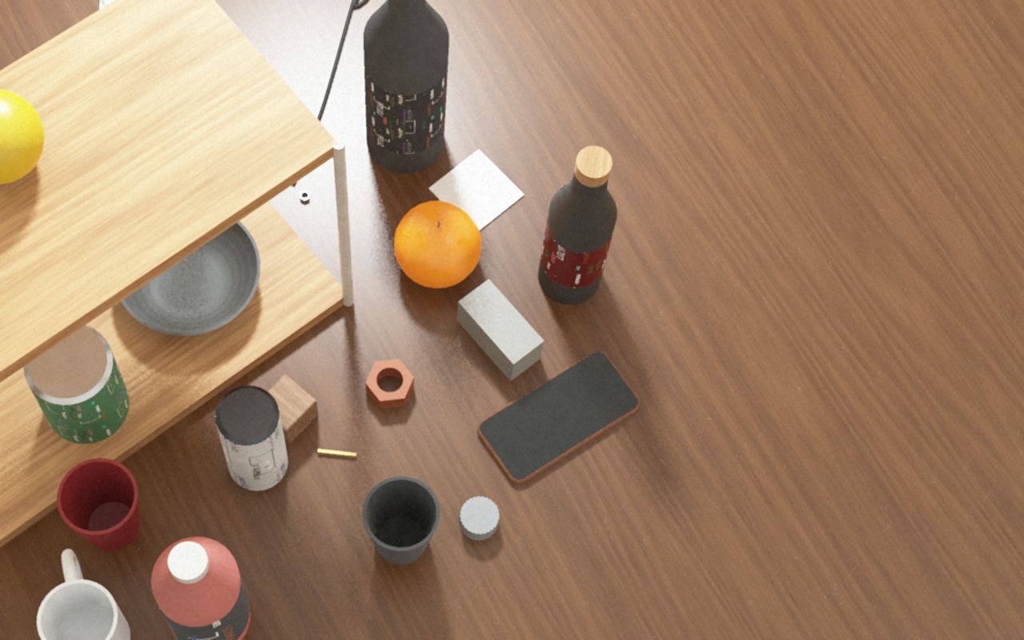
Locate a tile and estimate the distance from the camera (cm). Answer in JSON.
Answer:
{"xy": [478, 189], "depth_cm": 171.7}

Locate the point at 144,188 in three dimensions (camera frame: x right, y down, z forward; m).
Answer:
(-0.280, -0.100, 1.356)

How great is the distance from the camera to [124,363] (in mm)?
1610

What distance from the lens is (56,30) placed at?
69.28 inches

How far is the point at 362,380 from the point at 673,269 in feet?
1.038

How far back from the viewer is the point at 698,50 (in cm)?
179.6

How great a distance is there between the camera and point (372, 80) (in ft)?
5.205

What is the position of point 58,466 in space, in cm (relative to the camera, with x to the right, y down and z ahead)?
(-40.1, 12.9, 156.9)

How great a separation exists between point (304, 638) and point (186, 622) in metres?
0.151

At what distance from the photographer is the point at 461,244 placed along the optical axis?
1.620 m

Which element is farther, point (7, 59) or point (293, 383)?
point (7, 59)

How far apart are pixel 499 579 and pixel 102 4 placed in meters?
0.704

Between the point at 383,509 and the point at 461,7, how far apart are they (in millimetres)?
543

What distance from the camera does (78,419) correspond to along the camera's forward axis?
151.6cm

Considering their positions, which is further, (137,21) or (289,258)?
(289,258)

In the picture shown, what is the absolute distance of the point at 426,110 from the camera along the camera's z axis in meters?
1.620

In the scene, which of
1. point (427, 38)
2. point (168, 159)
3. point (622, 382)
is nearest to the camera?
point (168, 159)

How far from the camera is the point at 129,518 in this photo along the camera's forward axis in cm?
148.2
